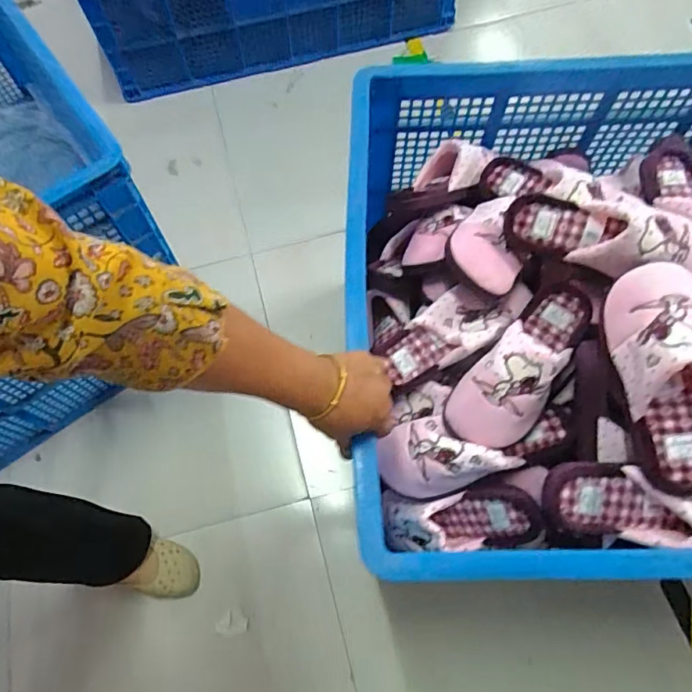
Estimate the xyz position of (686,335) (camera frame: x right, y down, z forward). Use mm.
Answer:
(333, -10, 514)

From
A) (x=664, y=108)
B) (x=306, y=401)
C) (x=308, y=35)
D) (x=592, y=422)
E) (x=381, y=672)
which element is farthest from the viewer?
(x=308, y=35)

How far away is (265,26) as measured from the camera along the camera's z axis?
133.0cm

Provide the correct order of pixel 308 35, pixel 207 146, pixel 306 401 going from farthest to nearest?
pixel 308 35 → pixel 207 146 → pixel 306 401

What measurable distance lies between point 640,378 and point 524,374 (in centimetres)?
11.3

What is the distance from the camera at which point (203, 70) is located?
4.510 feet

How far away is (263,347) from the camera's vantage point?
1.278 ft

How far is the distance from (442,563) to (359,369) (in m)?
0.194

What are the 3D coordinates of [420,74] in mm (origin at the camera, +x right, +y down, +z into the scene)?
(104, -382, 728)

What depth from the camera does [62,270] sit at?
0.855ft

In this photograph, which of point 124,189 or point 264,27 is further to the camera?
point 264,27

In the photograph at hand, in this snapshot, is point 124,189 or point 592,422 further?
point 124,189

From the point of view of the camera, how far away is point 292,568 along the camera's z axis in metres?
0.982

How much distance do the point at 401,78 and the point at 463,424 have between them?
492 mm

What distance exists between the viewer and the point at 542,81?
0.740 m

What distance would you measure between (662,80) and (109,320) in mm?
819

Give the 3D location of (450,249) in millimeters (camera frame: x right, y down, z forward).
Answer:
(140, -129, 691)

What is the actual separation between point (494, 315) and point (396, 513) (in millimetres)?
291

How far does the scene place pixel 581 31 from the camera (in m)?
1.595

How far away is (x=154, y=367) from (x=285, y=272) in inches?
35.66

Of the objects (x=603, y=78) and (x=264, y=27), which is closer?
(x=603, y=78)

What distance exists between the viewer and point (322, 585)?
969 mm

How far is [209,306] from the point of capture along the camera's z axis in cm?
34.1
